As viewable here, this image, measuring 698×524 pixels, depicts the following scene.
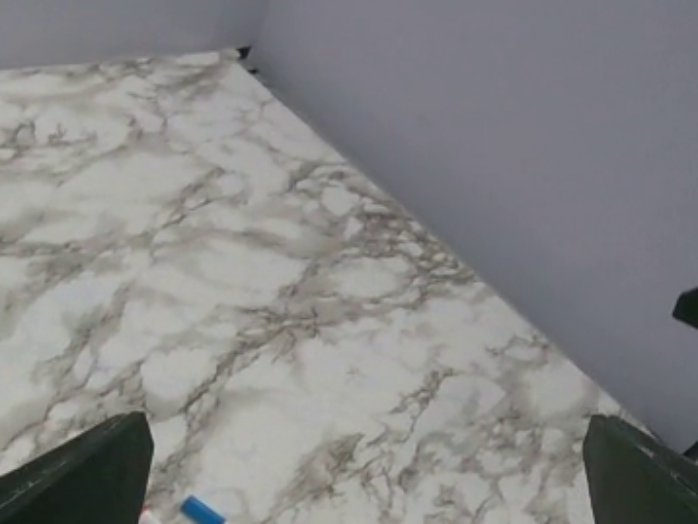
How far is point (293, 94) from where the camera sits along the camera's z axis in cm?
102.8

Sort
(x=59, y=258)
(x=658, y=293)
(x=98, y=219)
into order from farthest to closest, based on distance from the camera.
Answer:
(x=658, y=293) → (x=98, y=219) → (x=59, y=258)

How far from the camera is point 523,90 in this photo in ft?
2.73

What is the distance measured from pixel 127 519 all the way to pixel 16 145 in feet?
2.10

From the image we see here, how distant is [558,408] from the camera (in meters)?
0.75

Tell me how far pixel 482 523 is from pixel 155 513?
26.0 cm

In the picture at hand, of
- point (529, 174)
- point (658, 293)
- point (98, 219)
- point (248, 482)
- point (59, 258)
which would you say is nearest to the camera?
point (248, 482)

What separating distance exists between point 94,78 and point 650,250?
0.61 metres

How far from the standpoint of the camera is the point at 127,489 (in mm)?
137

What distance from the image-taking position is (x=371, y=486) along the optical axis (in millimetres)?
580

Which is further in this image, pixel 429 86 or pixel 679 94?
pixel 429 86

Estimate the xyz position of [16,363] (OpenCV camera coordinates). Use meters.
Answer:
(-0.229, 0.071, 0.538)

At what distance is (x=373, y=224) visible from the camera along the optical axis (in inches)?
33.30

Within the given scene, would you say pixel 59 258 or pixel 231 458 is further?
pixel 59 258

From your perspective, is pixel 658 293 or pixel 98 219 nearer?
pixel 98 219

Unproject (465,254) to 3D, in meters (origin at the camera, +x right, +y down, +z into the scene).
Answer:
(0.141, -0.008, 0.925)

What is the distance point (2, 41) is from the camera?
0.77m

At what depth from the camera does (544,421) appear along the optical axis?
0.72 metres

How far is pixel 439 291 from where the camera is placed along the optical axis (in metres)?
0.81

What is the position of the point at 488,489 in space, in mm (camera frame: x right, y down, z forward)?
(118, 193, 626)

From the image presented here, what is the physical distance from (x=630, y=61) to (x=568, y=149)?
10.7cm

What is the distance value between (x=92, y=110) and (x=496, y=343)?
0.47 meters

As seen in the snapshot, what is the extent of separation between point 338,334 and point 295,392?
90 mm
